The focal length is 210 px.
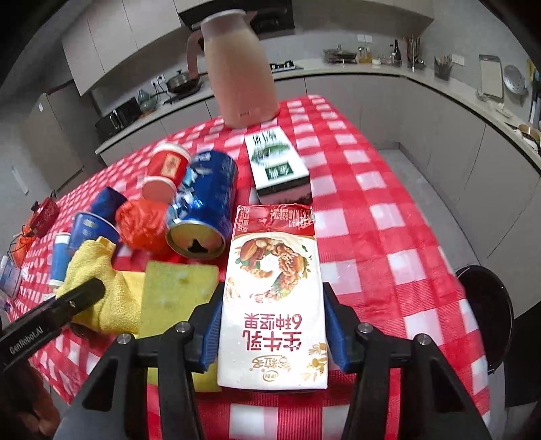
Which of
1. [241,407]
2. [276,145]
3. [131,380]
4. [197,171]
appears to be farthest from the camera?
[276,145]

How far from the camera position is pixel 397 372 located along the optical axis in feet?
0.295

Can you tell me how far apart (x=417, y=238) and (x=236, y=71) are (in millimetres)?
387

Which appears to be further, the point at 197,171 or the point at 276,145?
the point at 276,145

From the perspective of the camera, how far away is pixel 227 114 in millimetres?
374

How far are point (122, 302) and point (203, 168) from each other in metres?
0.142

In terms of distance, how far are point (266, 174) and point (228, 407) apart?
0.206 m

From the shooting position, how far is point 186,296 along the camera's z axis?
0.121 m

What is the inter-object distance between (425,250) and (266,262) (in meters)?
0.142

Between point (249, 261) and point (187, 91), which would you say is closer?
point (249, 261)

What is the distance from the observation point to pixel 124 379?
4.2cm

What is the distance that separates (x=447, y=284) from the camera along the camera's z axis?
12.2 centimetres

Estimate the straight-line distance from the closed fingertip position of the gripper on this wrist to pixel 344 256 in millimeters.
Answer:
71

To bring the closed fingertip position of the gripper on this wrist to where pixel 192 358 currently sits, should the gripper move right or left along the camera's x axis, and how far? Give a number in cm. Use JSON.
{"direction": "left", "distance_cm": 3.0}

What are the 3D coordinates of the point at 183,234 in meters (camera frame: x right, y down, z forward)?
(-0.074, 0.001, 0.162)

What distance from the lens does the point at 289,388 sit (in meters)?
0.074

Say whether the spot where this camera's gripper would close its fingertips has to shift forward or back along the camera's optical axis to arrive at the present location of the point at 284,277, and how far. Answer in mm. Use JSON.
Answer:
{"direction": "back", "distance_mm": 21}

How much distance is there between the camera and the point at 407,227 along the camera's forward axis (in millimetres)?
166

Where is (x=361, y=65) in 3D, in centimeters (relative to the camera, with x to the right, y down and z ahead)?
(78.3, -146.8, 124.2)

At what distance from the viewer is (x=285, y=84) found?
126.2cm

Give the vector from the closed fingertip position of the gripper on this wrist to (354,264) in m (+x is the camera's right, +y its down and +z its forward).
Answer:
(0.065, -0.011, 0.029)

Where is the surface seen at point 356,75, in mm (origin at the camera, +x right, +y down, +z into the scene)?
(655, -1226, 1164)

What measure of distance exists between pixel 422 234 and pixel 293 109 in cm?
39.5

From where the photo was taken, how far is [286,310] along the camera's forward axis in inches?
3.87

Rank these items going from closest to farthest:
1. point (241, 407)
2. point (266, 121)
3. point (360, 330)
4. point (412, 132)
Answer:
1. point (360, 330)
2. point (241, 407)
3. point (266, 121)
4. point (412, 132)

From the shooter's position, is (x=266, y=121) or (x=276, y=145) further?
(x=266, y=121)

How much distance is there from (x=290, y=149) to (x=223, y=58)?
254 millimetres
